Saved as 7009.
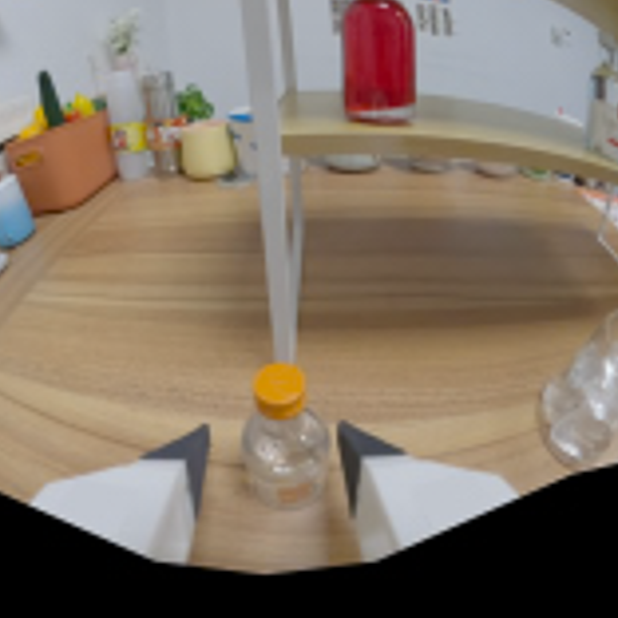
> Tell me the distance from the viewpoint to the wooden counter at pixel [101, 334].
The estimated depth of the wooden counter at pixel [101, 334] from the camera is 0.262 m.
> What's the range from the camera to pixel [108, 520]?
The camera sees pixel [108, 520] at a depth of 0.060 m.
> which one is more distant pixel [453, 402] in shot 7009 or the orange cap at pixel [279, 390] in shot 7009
From the camera's viewpoint, the farther of pixel [453, 402] in shot 7009 and the orange cap at pixel [279, 390] in shot 7009 is pixel [453, 402] in shot 7009.
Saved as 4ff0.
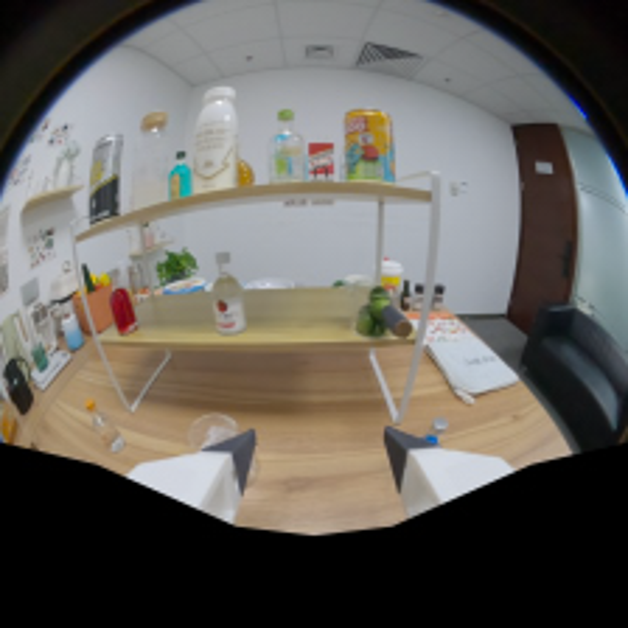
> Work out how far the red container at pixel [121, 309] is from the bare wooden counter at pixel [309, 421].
From the red container at pixel [121, 309] to the bare wooden counter at pixel [309, 421] it is 0.335 m.
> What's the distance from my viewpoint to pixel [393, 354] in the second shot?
The depth of pixel [393, 354] in the second shot is 0.529 m.
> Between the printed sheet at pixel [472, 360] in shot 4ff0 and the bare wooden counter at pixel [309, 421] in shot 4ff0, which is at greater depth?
Of the two, the printed sheet at pixel [472, 360] in shot 4ff0 and the bare wooden counter at pixel [309, 421] in shot 4ff0, the farther is the printed sheet.
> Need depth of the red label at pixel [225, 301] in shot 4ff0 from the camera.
Judging by eye, the red label at pixel [225, 301] in shot 4ff0 is 0.270 m from the camera.
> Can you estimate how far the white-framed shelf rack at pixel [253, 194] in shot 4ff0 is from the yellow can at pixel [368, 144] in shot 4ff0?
Measured point to point, the yellow can at pixel [368, 144] in shot 4ff0 and the white-framed shelf rack at pixel [253, 194] in shot 4ff0 are 0.127 m apart.
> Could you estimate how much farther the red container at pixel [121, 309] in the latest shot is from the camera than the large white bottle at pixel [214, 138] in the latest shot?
How much farther the red container at pixel [121, 309] in the latest shot is than the large white bottle at pixel [214, 138] in the latest shot from the camera: 0.080 m.
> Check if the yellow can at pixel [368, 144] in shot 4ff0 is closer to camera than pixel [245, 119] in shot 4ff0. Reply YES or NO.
YES
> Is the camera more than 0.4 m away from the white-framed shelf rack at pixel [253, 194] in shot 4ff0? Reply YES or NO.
NO
